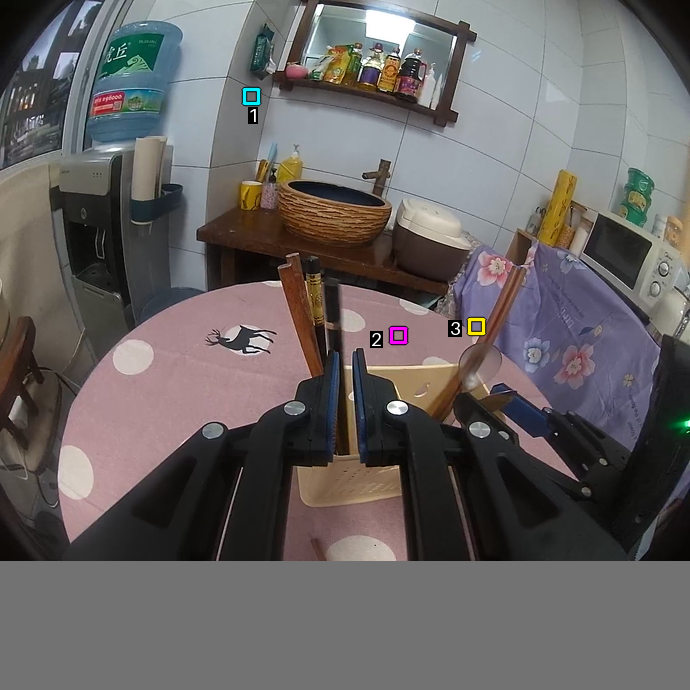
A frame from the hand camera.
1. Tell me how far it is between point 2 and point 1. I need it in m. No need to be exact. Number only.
0.93
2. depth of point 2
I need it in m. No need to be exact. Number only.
0.48
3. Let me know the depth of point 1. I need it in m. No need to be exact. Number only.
0.72
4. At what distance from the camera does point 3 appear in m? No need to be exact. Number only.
0.73
